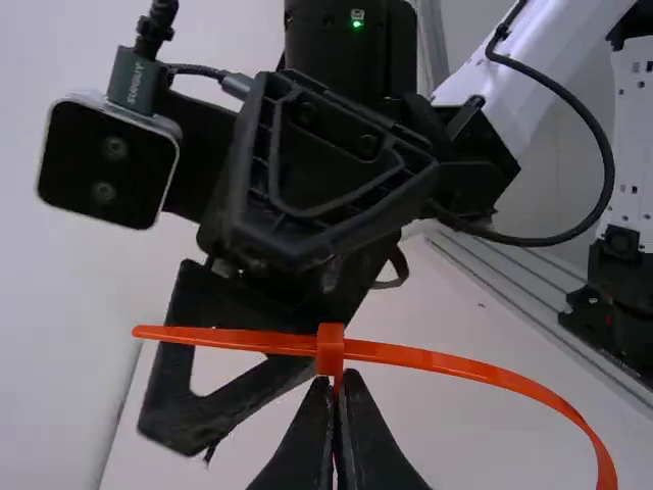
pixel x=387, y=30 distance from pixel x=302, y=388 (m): 0.53
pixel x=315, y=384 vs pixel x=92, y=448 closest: pixel x=315, y=384
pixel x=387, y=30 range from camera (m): 0.21
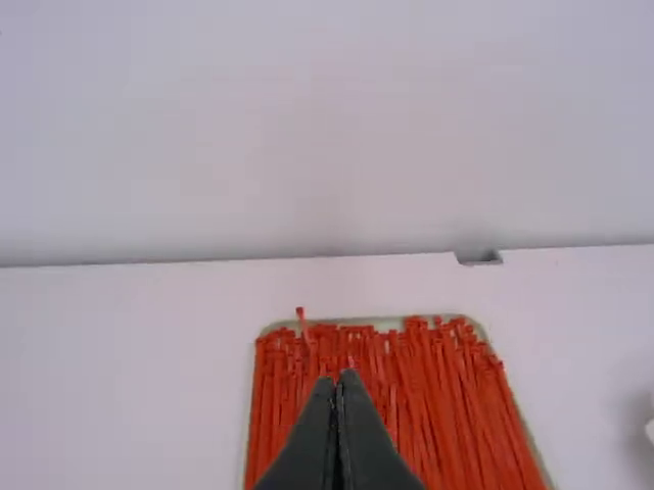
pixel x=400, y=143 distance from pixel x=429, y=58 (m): 0.10
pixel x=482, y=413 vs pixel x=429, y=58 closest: pixel x=482, y=413
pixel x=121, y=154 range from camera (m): 0.49
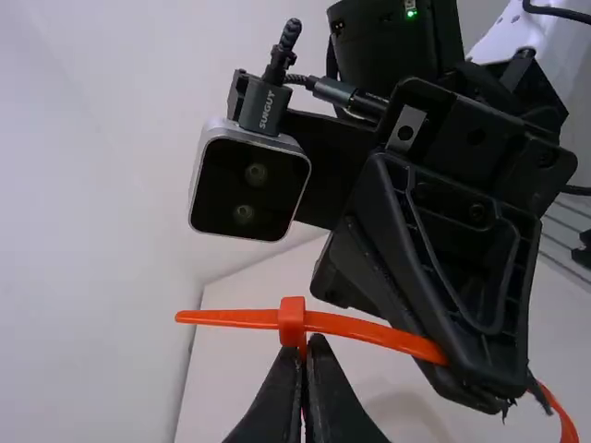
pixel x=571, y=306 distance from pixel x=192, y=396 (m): 0.63
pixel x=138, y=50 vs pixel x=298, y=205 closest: pixel x=298, y=205
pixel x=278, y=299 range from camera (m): 0.80
